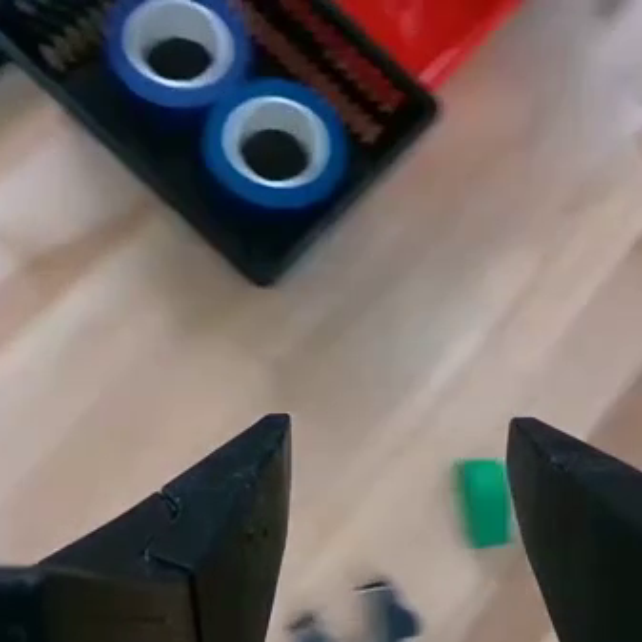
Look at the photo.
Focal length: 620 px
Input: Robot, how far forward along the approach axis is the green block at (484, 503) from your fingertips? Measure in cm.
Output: 13.8 centimetres
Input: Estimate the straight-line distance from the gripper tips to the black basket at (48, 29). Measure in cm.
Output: 25.5 centimetres
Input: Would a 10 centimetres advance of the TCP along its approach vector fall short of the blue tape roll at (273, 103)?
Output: yes
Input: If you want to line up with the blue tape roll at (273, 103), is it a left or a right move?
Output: left
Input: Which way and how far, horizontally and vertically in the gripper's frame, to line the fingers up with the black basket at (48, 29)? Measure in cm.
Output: left by 13.8 centimetres and up by 9.4 centimetres
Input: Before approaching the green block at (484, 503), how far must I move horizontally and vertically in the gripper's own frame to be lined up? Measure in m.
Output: right by 0.050 metres and down by 0.103 metres
